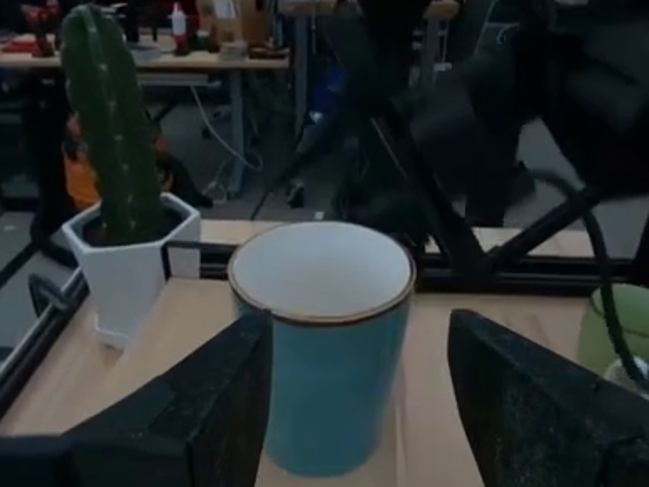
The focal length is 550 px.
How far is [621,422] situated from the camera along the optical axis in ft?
0.208

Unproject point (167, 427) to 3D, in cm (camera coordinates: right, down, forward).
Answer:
(-1.8, 2.1, 6.2)

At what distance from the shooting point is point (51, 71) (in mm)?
2591

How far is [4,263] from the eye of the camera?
226.2cm

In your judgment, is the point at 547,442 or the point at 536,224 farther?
the point at 536,224

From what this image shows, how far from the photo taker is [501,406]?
0.273 ft

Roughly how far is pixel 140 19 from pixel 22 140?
0.956 meters

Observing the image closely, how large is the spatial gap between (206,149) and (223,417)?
3425mm

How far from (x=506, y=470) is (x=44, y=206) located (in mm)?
2892

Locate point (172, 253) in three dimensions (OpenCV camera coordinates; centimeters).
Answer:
(-13.5, 0.9, 48.3)

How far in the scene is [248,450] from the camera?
0.085m

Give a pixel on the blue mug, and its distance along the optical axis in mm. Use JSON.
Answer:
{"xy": [317, 346], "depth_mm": 240}

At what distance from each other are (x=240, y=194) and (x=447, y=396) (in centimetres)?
243.5

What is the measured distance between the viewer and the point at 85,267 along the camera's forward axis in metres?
0.551

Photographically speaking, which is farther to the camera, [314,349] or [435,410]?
[435,410]

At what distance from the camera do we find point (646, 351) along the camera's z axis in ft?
1.566

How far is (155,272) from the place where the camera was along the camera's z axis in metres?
0.555

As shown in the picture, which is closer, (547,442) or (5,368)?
(547,442)
